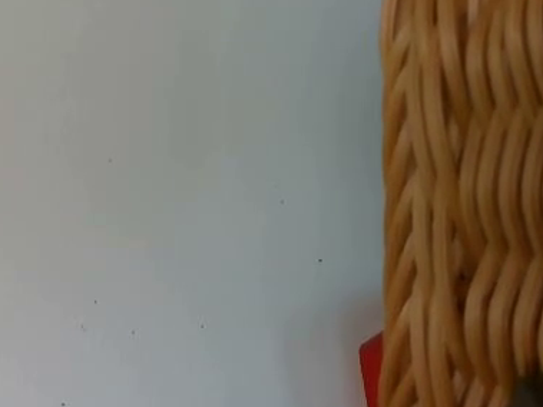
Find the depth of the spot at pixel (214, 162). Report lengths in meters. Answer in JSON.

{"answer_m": 0.329}

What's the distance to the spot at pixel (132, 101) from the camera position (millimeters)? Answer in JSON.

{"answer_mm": 303}

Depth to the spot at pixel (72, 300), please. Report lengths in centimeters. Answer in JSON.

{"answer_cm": 29.7}

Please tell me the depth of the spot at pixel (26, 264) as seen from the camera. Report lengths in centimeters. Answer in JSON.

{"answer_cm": 28.4}

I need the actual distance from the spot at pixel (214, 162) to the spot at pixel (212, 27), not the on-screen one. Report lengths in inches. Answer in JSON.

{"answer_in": 2.0}

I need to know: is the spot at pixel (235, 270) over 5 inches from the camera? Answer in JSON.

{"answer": true}

